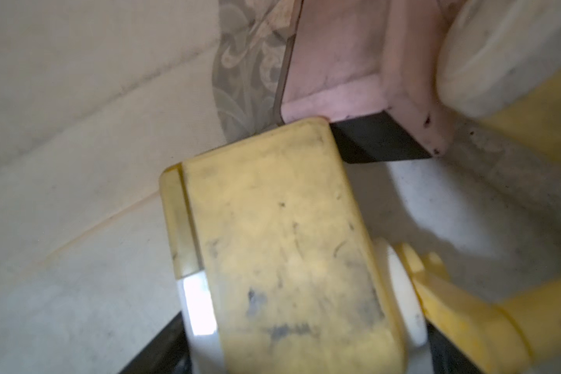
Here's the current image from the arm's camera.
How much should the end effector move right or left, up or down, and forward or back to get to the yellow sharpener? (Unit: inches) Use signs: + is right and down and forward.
+0.0, -0.9, -0.4

